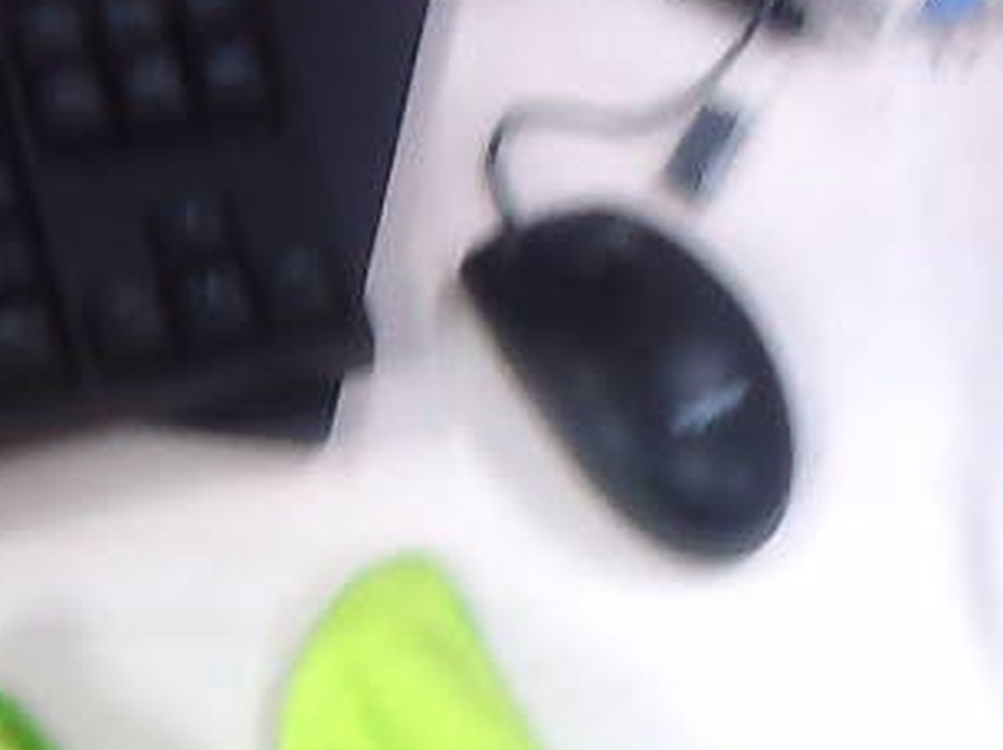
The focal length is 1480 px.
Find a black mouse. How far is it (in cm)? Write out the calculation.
Position in the image: (634, 348)
Opposite edges: (540, 219), (769, 535)
Size in the image = sqrt((769 - 540)^2 + (535 - 219)^2) = 390 px
True size ≈ 10.2 cm
Depth = focal length * true size / size in the image = 1480 * 10.2 / 390 = 38.7 cm
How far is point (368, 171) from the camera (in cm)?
40.4
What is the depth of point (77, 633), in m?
0.345
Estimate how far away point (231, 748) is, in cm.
33.9
